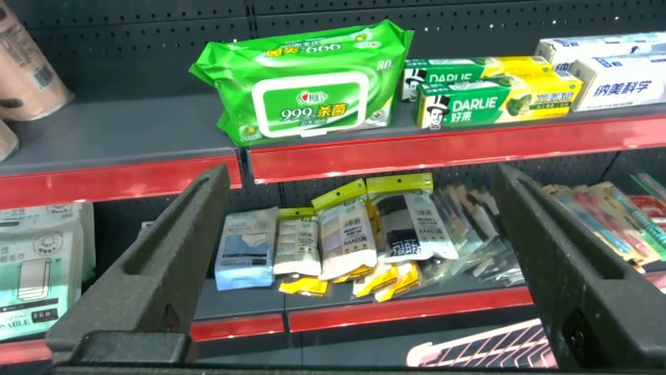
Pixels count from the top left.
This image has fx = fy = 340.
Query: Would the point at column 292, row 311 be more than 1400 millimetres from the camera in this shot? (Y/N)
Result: N
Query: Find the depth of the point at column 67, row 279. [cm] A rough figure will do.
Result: 68 centimetres
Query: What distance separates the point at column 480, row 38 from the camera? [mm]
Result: 613 millimetres
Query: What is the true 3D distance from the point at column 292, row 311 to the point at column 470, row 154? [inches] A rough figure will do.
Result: 19 inches
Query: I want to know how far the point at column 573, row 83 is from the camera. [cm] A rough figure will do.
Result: 39 centimetres
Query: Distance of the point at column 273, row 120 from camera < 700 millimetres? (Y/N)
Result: Y
